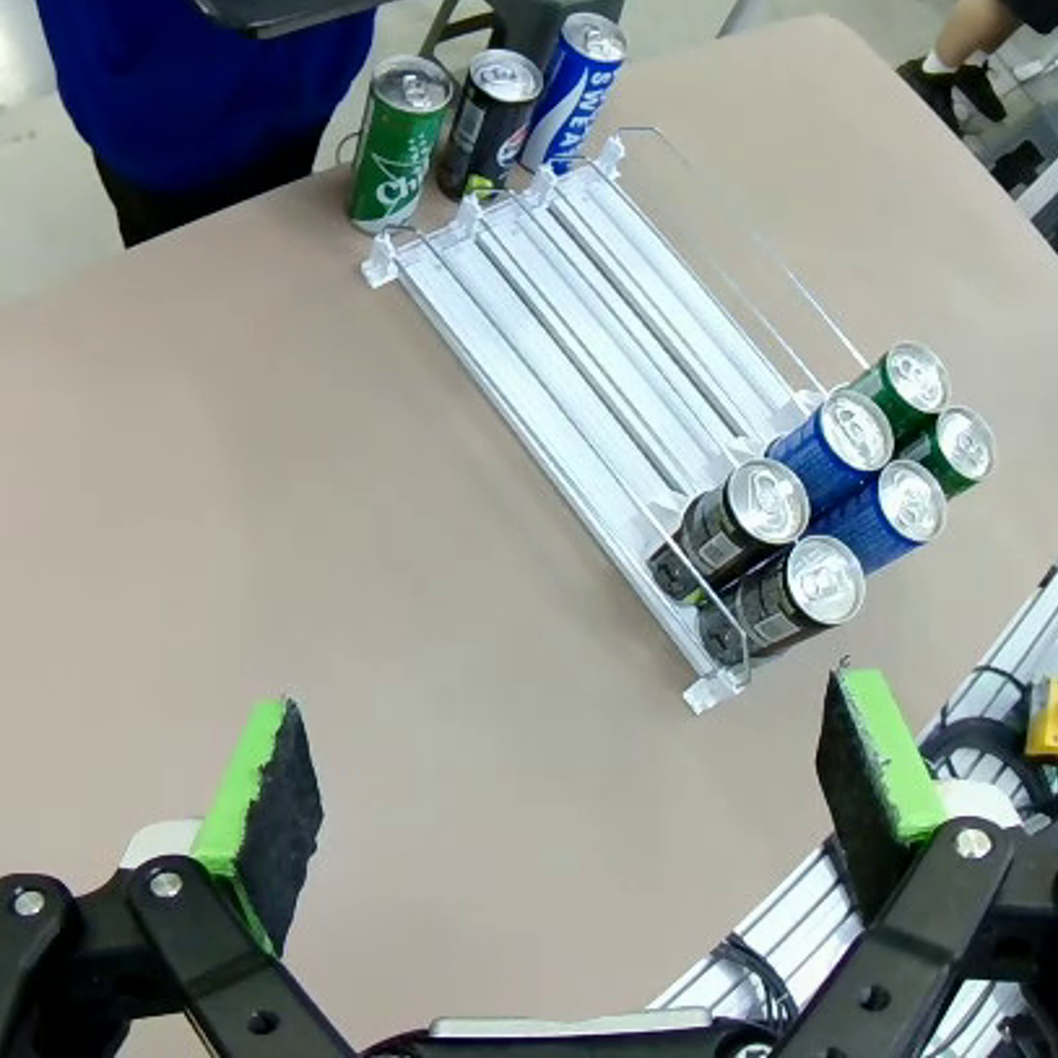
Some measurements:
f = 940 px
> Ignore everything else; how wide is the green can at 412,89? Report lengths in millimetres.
49 millimetres
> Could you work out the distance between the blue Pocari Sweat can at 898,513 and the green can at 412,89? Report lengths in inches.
15.4 inches
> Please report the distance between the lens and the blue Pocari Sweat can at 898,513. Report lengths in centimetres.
51.1 centimetres
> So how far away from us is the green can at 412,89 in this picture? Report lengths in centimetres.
56.3 centimetres
